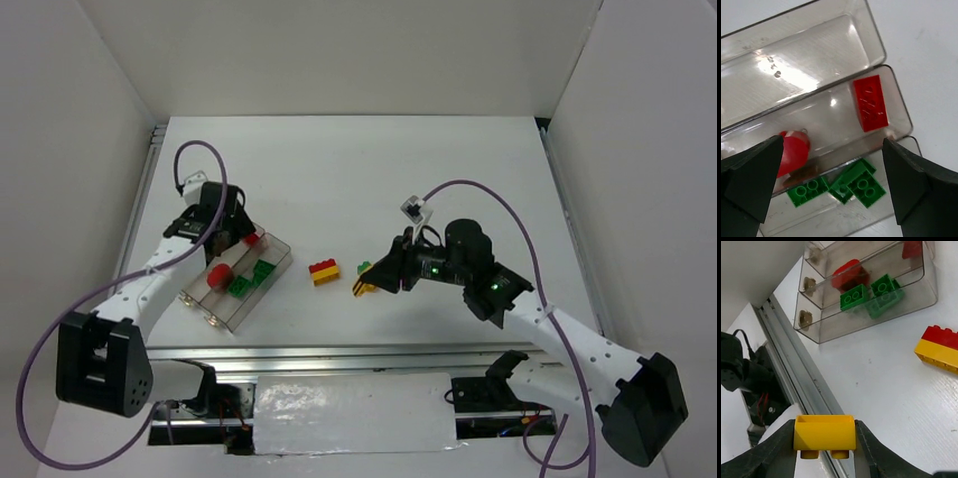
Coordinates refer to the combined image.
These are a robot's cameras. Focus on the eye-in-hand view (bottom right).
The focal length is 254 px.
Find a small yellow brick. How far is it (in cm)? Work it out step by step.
Position in the image: (824, 435)
Opposite edges: (825, 415), (825, 450)
Size in pixels = 450 - 415 = 35 px
True size ≈ 1.8 cm
Depth = focal length · true size / size in pixels = 254 · 1.8 / 35 = 13.1 cm
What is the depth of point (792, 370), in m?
0.520
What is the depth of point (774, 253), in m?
0.640
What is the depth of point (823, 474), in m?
0.381
